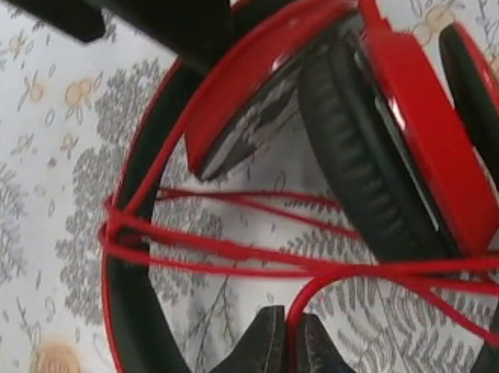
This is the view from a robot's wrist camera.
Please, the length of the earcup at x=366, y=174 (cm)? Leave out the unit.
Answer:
6.7
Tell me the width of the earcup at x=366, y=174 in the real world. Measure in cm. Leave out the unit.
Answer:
2.1
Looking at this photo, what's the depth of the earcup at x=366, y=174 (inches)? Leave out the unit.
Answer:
6.6
